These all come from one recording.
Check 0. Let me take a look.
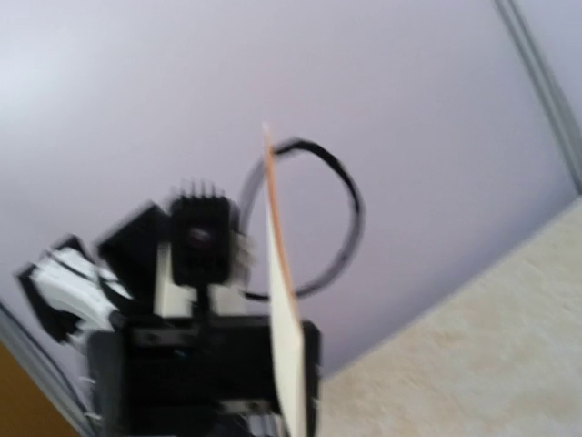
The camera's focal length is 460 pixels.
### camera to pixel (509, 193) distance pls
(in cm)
Approx. 79.9 cm.

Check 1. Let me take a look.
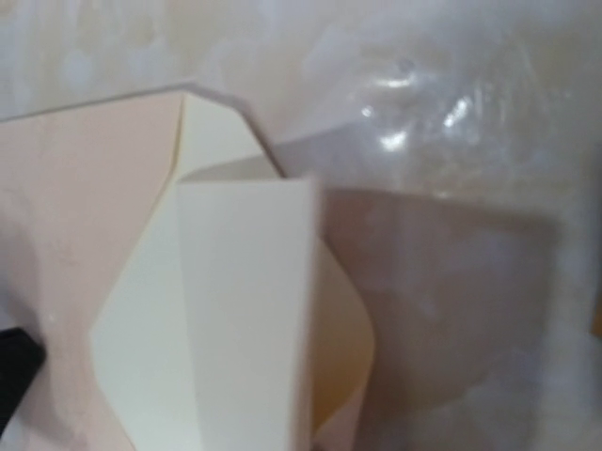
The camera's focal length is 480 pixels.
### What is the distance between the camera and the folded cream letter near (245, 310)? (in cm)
Approx. 11.2 cm.

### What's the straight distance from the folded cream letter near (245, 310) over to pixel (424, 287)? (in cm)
Approx. 4.3 cm.

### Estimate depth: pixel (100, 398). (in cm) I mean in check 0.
Approx. 19.3 cm.

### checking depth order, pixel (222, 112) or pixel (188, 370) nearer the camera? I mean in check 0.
Pixel (188, 370).

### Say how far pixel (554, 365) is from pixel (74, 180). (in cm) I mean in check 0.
Approx. 71.8 cm.

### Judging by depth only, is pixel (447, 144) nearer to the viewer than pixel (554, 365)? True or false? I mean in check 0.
False.

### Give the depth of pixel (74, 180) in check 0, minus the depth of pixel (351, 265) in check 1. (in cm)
57.9 cm.

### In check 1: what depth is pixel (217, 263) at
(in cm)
Approx. 11.5 cm.

